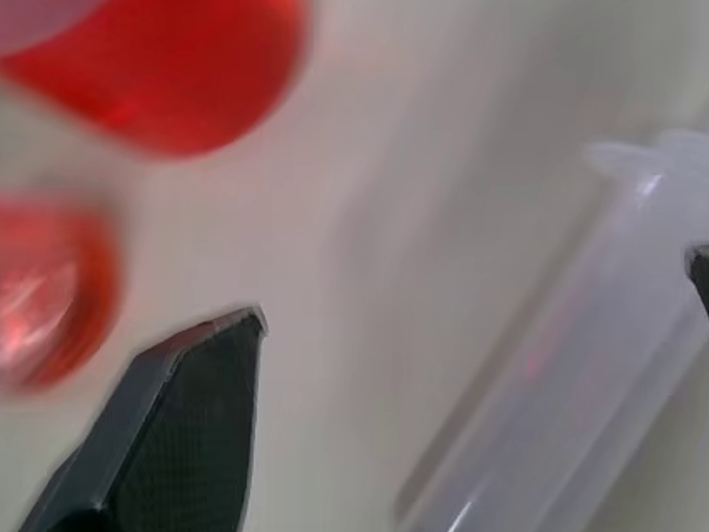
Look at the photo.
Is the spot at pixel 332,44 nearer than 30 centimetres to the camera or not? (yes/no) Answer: yes
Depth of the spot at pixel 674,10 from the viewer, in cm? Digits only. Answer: 15.5
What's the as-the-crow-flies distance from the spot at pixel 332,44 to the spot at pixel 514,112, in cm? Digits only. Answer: 5.7
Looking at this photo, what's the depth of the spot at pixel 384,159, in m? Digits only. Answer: 0.173
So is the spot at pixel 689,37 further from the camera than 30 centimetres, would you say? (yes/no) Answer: no
